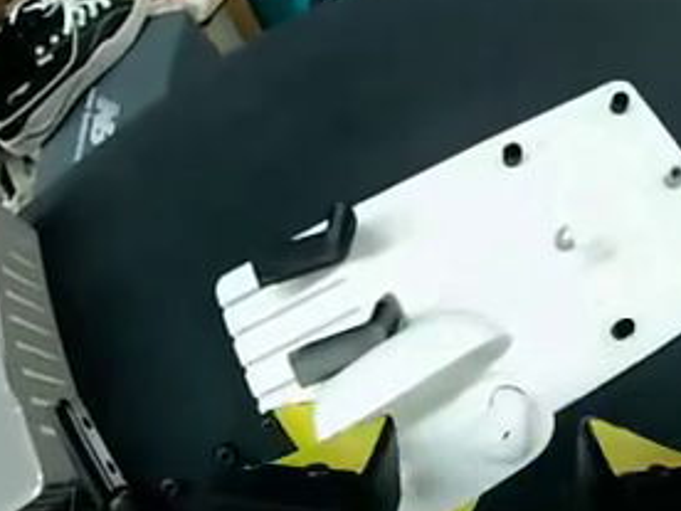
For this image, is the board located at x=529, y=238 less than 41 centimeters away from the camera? Yes.
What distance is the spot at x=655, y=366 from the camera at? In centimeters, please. 24.4 centimeters.
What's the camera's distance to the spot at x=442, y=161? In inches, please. 12.4 inches.
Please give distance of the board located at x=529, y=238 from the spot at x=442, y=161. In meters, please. 0.075 meters.
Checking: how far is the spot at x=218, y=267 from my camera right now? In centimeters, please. 33.9 centimeters.
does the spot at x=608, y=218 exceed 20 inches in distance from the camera No.
